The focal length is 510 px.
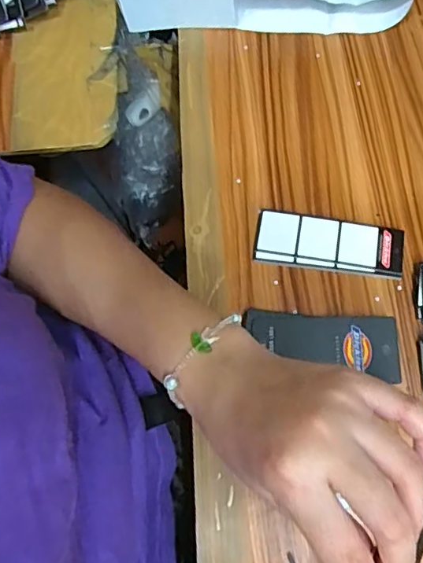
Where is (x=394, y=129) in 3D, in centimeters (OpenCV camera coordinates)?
(17.0, -14.2, 43.7)

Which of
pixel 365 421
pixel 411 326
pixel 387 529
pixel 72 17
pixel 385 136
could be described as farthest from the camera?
pixel 72 17

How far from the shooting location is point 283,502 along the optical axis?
213 millimetres

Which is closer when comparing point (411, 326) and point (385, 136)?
point (411, 326)

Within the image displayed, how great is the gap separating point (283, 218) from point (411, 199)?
0.116 m

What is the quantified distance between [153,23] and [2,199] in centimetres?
25.8

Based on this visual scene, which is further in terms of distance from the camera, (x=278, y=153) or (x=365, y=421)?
(x=278, y=153)

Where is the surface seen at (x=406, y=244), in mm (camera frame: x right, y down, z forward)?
(162, -31, 402)

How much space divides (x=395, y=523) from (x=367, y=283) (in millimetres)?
225

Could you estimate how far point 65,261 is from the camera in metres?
0.334

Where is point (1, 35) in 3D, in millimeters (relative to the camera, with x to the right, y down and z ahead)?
(-198, -239, 489)

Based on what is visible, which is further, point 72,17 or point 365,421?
point 72,17

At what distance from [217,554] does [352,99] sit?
0.383m

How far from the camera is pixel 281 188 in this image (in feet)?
1.405

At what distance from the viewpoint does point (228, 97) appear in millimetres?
452

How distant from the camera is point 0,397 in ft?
0.878

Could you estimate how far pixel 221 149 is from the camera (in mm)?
440

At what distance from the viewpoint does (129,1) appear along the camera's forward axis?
18.15 inches

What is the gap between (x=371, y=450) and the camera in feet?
0.718

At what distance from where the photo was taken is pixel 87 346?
40.2cm

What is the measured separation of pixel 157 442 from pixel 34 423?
0.174m

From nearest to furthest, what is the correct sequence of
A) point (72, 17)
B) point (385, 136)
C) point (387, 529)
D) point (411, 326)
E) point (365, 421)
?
point (387, 529) < point (365, 421) < point (411, 326) < point (385, 136) < point (72, 17)

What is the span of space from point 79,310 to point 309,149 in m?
0.240
